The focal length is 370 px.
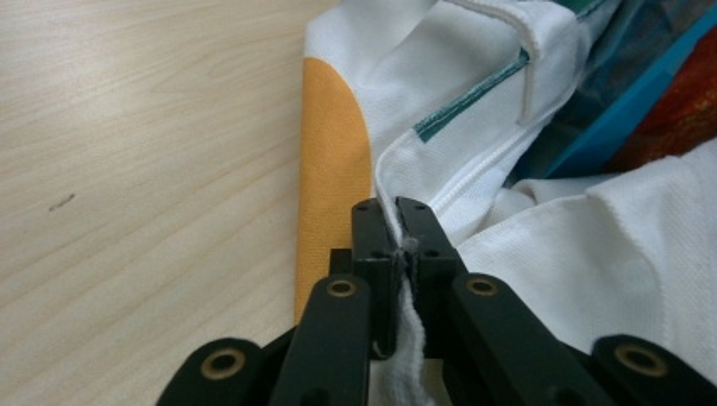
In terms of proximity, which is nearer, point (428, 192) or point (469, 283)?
point (469, 283)

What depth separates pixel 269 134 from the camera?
16.6 centimetres

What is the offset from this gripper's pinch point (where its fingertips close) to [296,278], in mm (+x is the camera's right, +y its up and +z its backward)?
(-31, -19, -14)

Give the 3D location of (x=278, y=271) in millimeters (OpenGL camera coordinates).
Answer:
(-30, -25, -135)

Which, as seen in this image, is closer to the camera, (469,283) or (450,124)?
(469,283)

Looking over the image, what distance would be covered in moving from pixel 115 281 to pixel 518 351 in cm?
12.7

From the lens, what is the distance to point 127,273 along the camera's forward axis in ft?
0.41

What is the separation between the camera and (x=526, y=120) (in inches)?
4.94

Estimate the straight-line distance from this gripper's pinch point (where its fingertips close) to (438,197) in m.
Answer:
0.02

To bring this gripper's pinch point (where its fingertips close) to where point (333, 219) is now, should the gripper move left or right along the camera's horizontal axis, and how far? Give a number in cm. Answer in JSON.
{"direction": "left", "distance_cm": 1.8}

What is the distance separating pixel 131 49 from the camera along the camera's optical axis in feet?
0.59

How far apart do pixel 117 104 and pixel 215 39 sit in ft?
0.20

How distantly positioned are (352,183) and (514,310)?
0.08 meters

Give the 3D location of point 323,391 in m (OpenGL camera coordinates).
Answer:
(-0.005, -0.025, -0.049)

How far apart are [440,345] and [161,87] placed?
0.17 metres

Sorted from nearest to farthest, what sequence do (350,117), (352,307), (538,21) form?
(352,307) < (538,21) < (350,117)

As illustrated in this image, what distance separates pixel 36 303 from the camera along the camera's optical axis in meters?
0.12

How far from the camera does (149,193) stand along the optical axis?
14.2 cm

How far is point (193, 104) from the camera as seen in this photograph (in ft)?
0.55

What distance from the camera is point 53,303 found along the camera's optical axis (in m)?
0.12

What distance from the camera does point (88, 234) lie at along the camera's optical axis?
5.12 inches

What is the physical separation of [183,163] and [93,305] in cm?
6.1

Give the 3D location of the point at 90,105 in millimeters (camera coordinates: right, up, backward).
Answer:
(-117, 42, -158)

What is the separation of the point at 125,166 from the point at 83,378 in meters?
0.08

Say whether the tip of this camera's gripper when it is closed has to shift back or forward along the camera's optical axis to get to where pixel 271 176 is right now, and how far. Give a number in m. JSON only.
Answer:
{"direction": "forward", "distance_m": 0.042}

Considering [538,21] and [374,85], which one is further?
[374,85]

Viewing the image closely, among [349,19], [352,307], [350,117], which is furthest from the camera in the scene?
[349,19]
